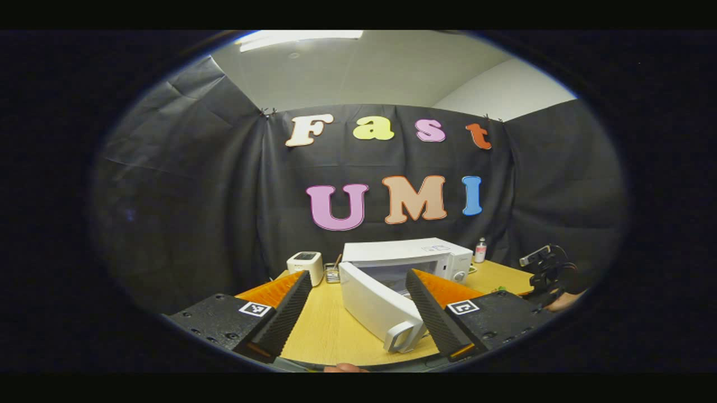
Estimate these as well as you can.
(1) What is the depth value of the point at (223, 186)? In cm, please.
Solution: Approx. 64.5 centimetres.
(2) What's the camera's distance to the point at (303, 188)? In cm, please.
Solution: Approx. 91.8 centimetres.
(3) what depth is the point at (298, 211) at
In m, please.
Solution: Approx. 0.916 metres.
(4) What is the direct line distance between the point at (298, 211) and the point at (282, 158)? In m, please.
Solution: Approx. 0.360 metres.
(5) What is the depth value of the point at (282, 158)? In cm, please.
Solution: Approx. 92.0 centimetres.
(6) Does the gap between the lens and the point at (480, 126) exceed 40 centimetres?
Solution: Yes.
